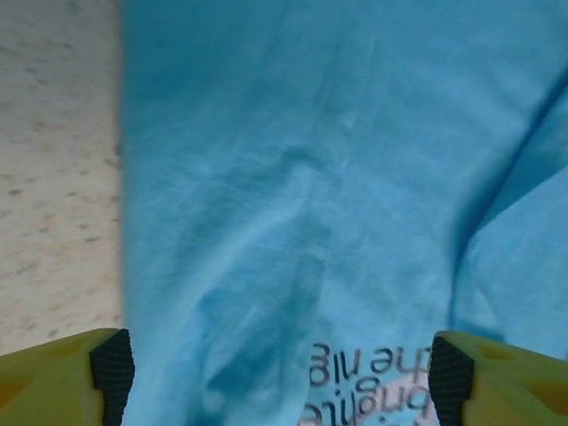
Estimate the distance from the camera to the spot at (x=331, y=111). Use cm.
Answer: About 18.6 centimeters.
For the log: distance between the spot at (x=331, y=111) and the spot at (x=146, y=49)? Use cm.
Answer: approx 8.0 centimeters
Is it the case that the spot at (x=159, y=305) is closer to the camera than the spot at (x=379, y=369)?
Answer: yes
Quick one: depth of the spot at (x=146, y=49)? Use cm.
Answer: Its depth is about 16.1 centimeters.
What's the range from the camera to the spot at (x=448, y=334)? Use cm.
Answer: Estimated at 8.7 centimeters.
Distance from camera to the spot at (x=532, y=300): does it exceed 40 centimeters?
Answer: no
